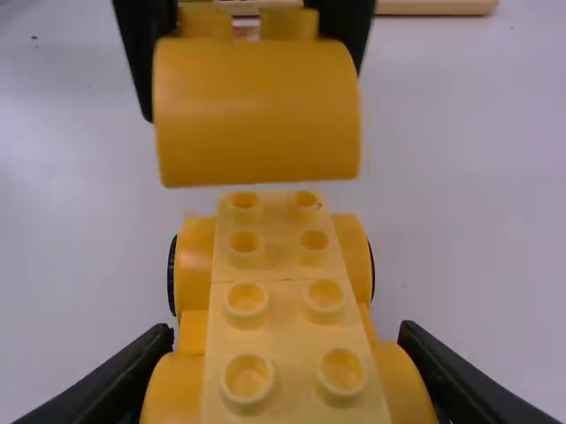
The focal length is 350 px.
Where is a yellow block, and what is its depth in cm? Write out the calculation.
Pixel: (263, 110)
Opposite edges: (153, 112), (359, 105)
Size in the image = √((359 - 153)² + (112 - 105)²) = 206 px
Physical size ≈ 3.3 cm
Depth = focal length · physical size / size in the image = 350 · 3.3 / 206 = 5.6 cm
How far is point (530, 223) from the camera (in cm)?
15.3
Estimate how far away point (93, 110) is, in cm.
21.7
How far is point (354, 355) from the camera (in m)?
0.065
